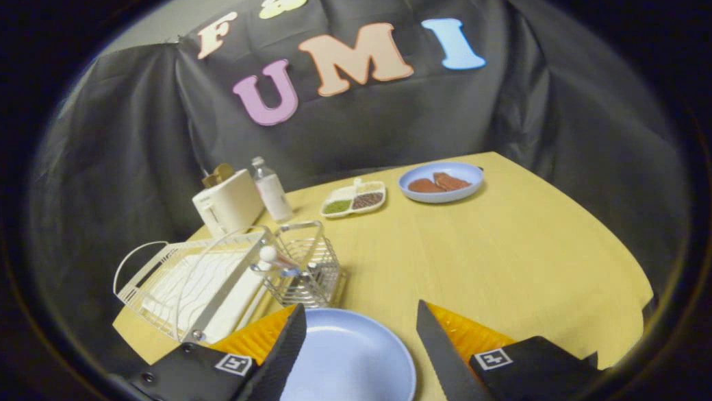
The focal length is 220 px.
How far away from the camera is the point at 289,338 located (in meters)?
0.10

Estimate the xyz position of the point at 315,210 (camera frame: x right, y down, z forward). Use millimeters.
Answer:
(-107, 30, 590)

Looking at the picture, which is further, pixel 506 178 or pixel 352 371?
pixel 506 178

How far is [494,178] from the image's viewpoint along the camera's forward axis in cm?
49.6

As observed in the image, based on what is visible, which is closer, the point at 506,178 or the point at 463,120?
the point at 506,178

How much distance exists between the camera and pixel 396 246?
0.37 meters

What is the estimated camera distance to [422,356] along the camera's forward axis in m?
0.18

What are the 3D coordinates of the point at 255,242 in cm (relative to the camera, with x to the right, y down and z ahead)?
(-16.5, 7.6, 33.5)

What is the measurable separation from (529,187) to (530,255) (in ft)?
0.84

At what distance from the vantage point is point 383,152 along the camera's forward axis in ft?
2.73

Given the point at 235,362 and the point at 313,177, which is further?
the point at 313,177

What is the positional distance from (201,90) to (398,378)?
1.35 metres

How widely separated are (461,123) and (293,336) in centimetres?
85.0

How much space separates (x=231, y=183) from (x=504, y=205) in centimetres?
70.4

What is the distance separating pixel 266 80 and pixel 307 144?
15.17 inches

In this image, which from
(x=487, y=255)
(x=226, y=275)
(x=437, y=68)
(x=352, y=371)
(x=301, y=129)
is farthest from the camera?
(x=301, y=129)

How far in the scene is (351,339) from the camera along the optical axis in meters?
0.21

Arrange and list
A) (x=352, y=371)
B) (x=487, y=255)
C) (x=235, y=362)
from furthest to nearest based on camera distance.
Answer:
(x=487, y=255)
(x=352, y=371)
(x=235, y=362)

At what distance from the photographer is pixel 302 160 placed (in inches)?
35.77

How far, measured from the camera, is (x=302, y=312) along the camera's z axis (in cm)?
12.6

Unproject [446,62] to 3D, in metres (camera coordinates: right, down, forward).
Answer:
(0.318, -0.590, 0.620)

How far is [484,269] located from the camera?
0.27 meters

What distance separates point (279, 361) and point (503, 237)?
1.207 feet
